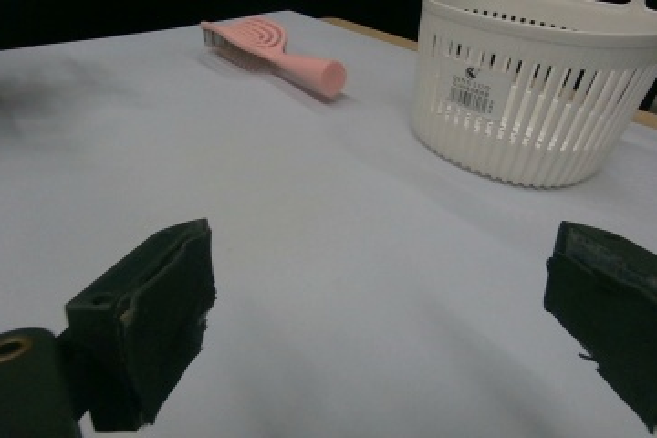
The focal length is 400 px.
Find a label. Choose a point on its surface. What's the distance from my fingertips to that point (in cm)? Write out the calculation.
Where the fingertips would meet: at (370, 241), depth ~ 11.2 cm
Label: at (475, 86), depth ~ 24.7 cm
Forward = object depth - fingertip depth = 24.7 - 11.2 = 13.5 cm
Right of the fingertips ~ 7.6 cm
Down from the fingertips ~ -8.9 cm
Straight-line distance = sqrt(forward**2 + right**2 + down**2) = sqrt(13.5**2 + 7.6**2 + (-8.9)**2) = 17.9 cm
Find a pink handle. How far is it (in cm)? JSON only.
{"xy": [318, 73], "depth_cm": 35.0}
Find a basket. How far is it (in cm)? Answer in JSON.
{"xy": [539, 68], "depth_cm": 22.1}
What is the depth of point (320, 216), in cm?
24.1
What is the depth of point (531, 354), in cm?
17.0
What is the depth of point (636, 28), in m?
0.259
